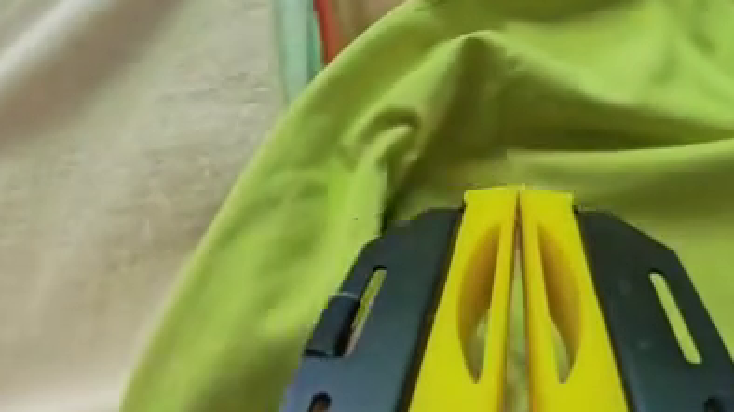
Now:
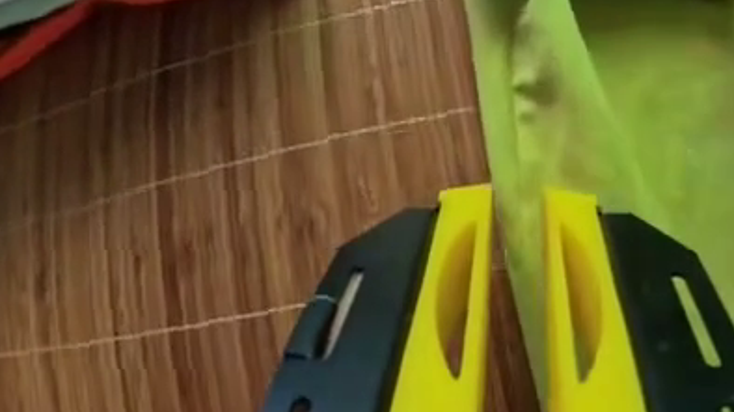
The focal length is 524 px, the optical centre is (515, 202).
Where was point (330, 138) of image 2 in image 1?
out of view
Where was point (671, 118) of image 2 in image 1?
out of view
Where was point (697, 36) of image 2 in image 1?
out of view
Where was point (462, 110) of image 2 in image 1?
out of view
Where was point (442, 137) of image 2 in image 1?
out of view
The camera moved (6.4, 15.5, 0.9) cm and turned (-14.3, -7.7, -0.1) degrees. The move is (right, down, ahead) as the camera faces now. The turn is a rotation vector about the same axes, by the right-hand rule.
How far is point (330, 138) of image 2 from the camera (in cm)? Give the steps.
Match in image 1: out of view, so can't triangulate
Depth ≈ 18.9 cm
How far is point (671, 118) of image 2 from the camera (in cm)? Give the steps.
Match in image 1: out of view, so can't triangulate
Depth ≈ 19.1 cm
